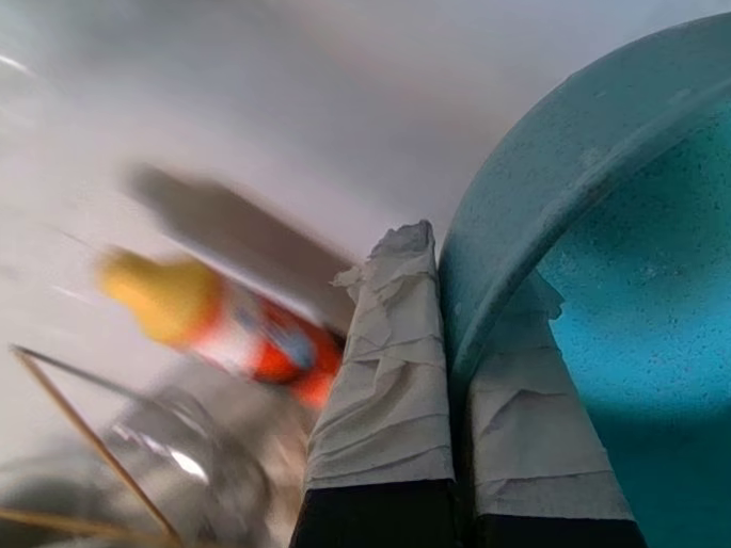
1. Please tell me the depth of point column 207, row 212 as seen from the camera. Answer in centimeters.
~45.2 cm.
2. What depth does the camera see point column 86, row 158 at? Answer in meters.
~0.400 m.
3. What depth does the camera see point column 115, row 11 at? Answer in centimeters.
~34.6 cm.
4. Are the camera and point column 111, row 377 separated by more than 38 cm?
Yes.
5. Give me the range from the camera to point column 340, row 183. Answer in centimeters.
~46.4 cm.
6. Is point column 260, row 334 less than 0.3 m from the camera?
No.
